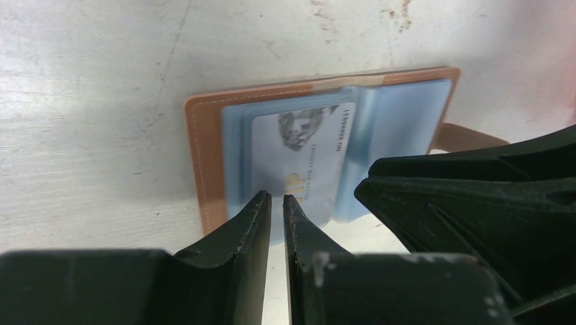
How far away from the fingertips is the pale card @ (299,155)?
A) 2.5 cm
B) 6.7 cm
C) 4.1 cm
A) 2.5 cm
